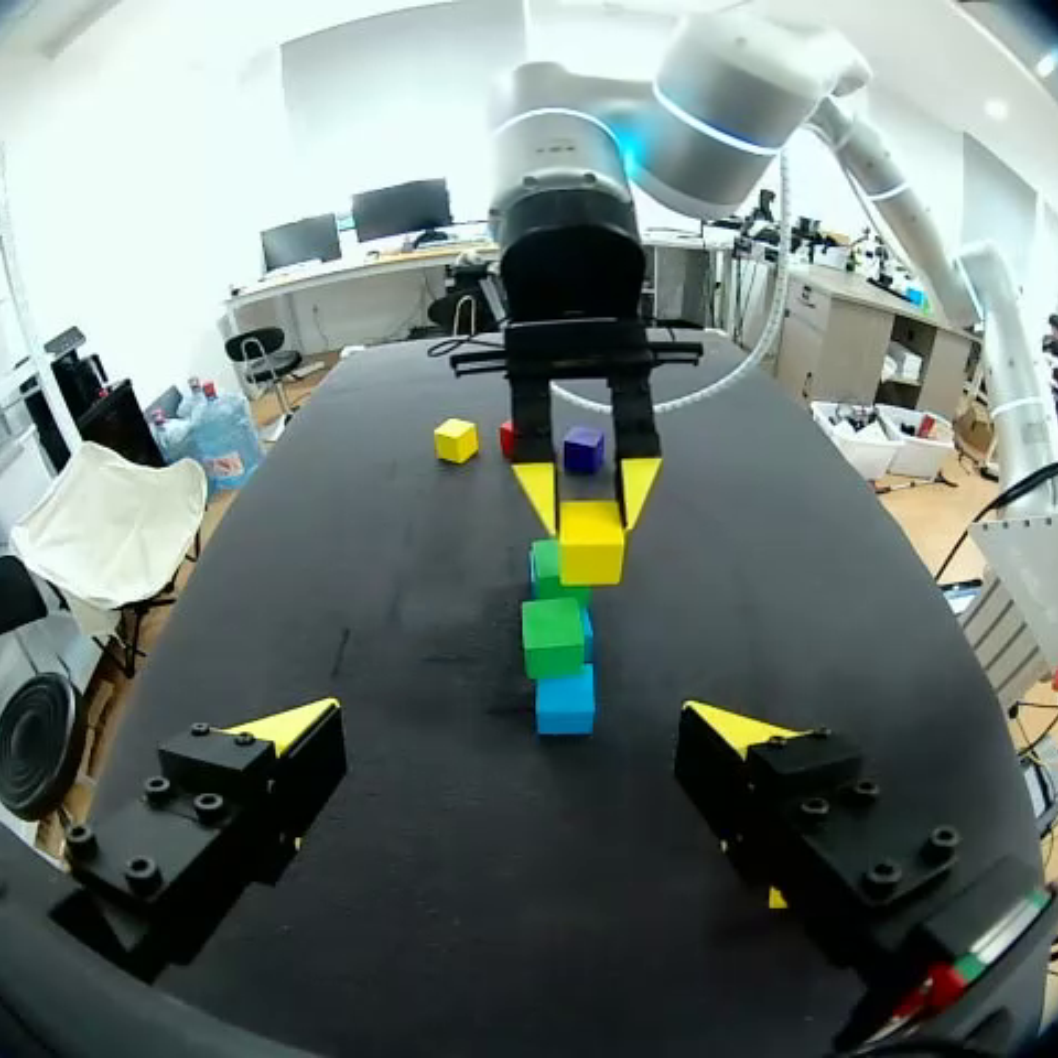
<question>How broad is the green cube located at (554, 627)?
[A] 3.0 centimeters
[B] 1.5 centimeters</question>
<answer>A</answer>
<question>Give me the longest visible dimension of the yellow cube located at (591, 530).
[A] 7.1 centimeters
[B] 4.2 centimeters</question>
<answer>B</answer>
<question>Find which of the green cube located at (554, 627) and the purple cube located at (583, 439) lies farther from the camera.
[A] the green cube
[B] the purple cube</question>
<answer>B</answer>
